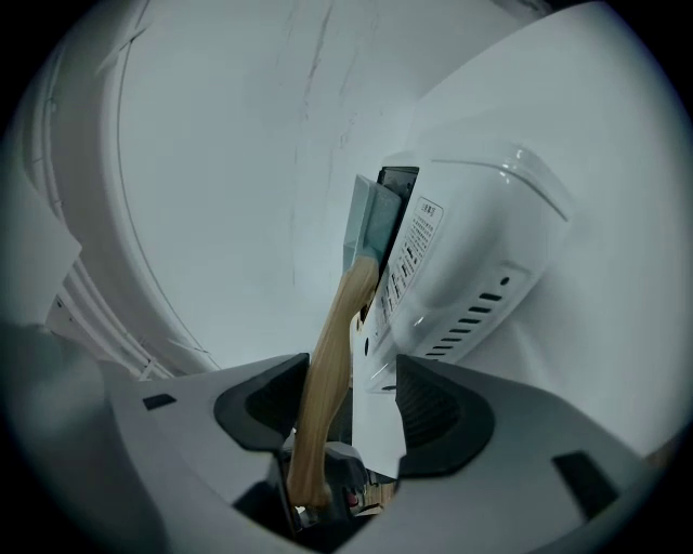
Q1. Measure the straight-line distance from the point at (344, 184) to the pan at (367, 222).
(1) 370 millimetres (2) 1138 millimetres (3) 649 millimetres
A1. 1

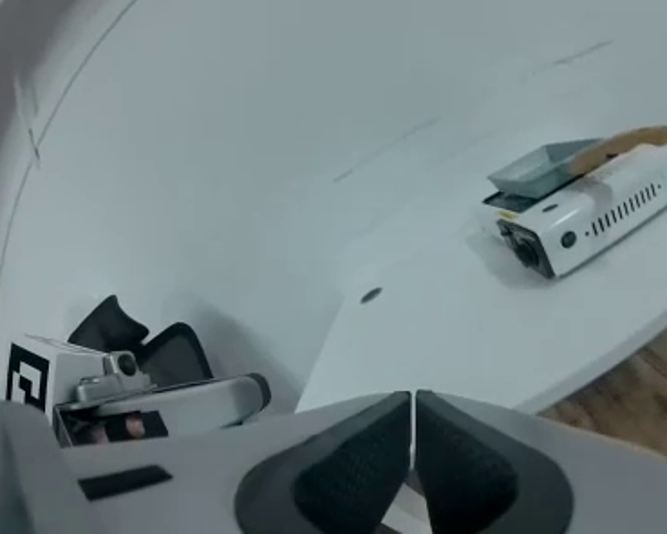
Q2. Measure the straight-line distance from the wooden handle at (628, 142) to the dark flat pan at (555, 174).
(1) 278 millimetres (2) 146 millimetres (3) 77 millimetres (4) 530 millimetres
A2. 2

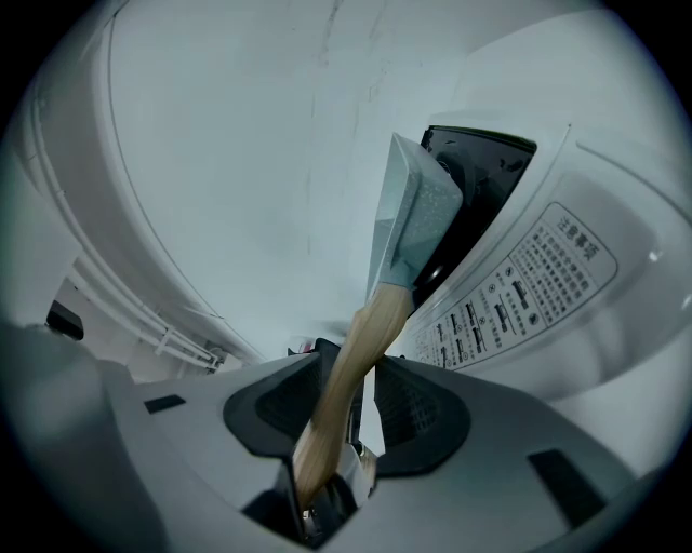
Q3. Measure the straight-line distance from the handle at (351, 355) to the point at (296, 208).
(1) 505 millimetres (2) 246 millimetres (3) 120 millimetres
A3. 1

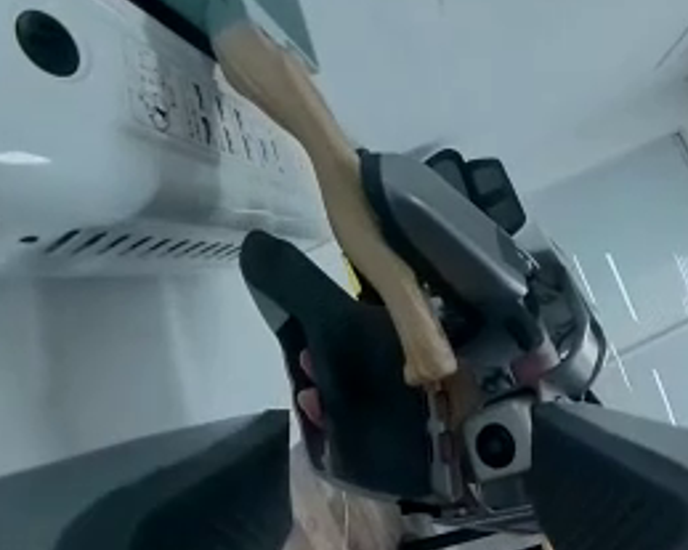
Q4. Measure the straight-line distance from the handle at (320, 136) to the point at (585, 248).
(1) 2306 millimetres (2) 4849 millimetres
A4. 1

